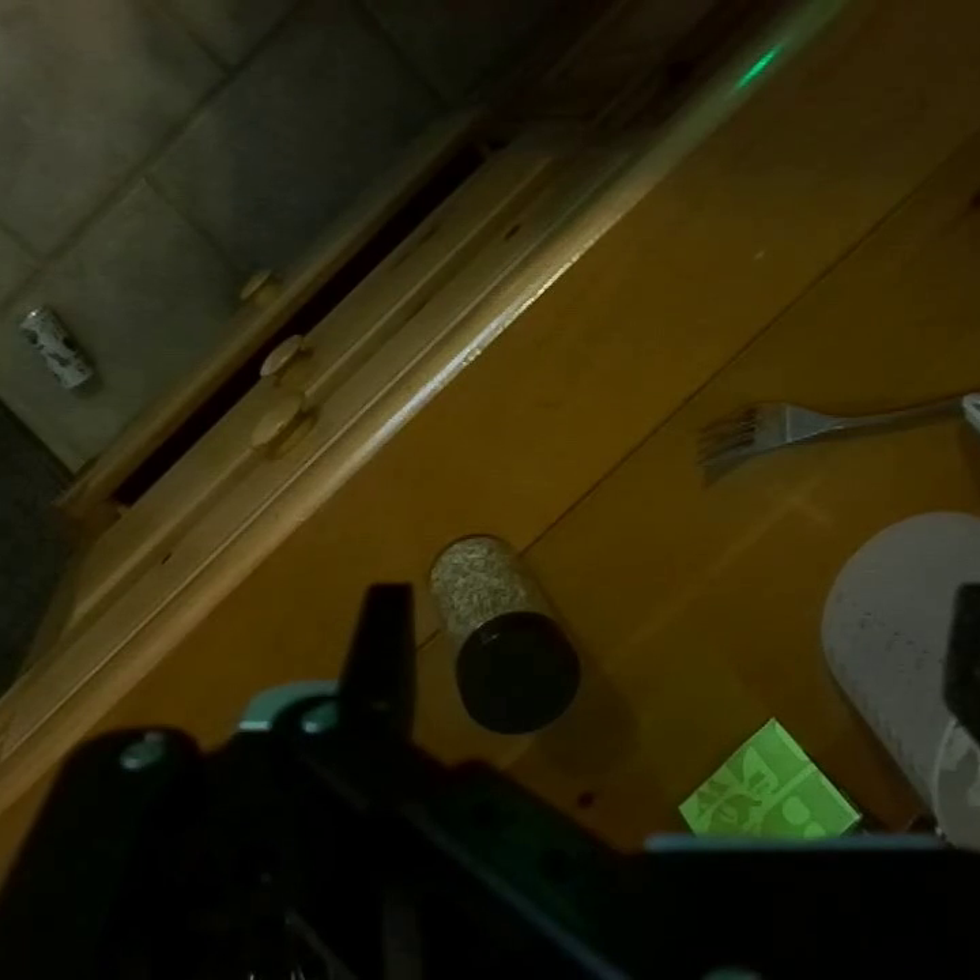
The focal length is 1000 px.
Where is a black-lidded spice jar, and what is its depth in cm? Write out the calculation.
Position in the image: (517, 664)
Edges: (456, 656), (549, 609)
Apparent span = √((549 − 456)² + (656 − 609)²) = 104 px
Physical span ≈ 3.8 cm
Distance = focal length × physical span / apparent span = 1000 × 3.8 / 104 = 36.5 cm
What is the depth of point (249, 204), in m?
1.105
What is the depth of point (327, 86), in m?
1.078
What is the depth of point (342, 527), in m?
0.427
